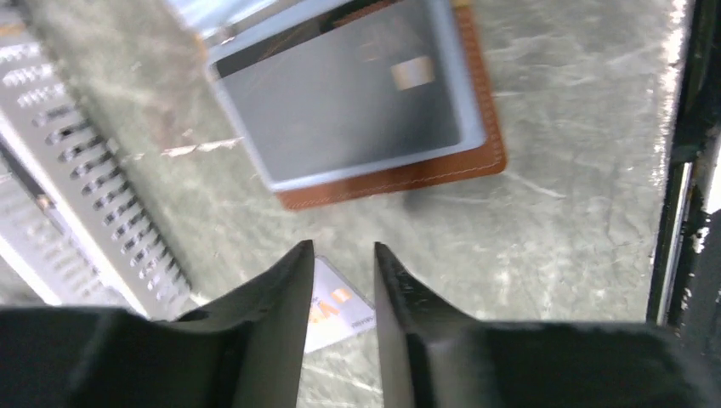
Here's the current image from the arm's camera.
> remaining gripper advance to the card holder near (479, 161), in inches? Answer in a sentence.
The gripper's remaining advance to be level with the card holder near (479, 161) is 0.7 inches.
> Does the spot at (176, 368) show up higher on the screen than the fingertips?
No.
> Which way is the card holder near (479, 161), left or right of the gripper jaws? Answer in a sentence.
The side of the gripper that the card holder near (479, 161) is on is the right.
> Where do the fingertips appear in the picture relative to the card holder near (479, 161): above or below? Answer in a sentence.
In the picture, the fingertips are below the card holder near (479, 161).
